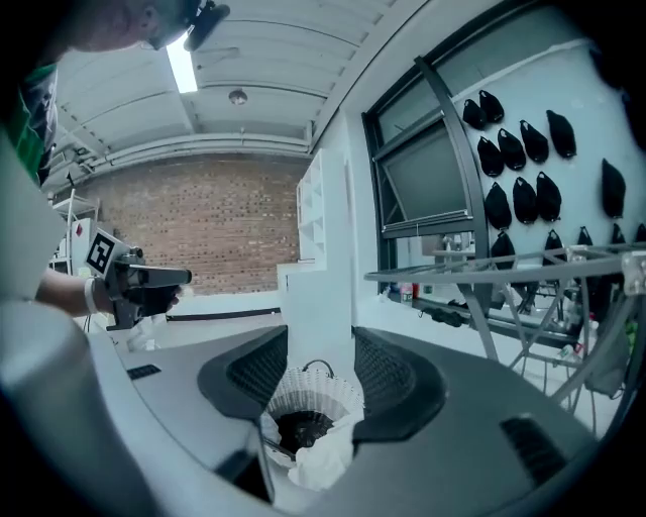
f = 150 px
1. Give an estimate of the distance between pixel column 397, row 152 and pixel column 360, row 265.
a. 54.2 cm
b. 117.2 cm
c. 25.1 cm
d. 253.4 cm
b
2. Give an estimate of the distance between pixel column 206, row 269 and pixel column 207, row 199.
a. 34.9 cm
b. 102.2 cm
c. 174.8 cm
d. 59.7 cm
b
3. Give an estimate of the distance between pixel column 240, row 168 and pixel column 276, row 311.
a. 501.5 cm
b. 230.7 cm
b
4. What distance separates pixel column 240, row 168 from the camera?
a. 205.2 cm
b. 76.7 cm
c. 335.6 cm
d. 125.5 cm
a
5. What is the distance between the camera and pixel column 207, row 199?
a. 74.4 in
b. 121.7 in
a
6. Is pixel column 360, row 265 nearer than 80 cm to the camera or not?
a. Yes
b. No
b
